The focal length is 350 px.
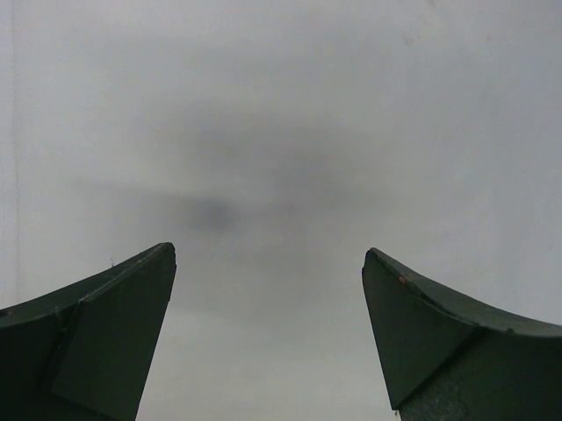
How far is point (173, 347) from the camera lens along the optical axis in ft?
0.79

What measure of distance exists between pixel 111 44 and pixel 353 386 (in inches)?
11.35

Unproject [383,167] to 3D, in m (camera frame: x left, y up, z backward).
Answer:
(-0.069, 0.031, -0.228)

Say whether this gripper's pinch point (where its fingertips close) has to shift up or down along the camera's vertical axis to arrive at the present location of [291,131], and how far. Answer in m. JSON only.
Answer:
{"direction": "up", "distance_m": 0.068}

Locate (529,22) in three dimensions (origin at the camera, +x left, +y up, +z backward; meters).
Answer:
(-0.158, 0.122, -0.217)

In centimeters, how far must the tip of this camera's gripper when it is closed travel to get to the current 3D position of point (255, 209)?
7.6

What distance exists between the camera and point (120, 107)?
0.19 m

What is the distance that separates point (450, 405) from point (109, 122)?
0.20 metres

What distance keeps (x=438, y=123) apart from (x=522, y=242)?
12.2 cm

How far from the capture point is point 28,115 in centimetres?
18.6

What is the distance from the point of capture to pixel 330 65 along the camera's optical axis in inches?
8.07

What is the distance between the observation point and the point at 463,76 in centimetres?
22.0

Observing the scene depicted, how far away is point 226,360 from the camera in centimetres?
24.9

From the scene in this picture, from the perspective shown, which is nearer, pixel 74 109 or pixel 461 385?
pixel 461 385

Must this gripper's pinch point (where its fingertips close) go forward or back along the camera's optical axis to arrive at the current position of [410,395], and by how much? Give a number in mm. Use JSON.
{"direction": "back", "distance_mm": 55}

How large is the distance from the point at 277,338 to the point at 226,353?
3.8cm

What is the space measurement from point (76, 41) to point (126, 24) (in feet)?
0.09

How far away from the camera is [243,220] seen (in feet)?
0.73

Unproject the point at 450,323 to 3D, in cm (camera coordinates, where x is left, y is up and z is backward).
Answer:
(-3.6, -2.3, -7.2)

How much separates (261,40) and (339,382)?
0.25 m

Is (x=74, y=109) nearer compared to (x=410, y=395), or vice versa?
(x=410, y=395)

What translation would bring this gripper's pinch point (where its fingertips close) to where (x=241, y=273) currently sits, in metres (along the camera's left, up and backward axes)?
(0.020, -0.022, -0.083)

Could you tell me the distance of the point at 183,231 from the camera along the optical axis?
218 mm

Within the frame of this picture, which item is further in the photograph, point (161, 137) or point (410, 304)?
point (161, 137)

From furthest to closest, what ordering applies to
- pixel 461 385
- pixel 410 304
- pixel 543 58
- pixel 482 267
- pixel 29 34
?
pixel 482 267, pixel 543 58, pixel 29 34, pixel 410 304, pixel 461 385

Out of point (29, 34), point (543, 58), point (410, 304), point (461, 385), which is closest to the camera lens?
point (461, 385)

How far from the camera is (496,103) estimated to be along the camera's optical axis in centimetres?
22.8
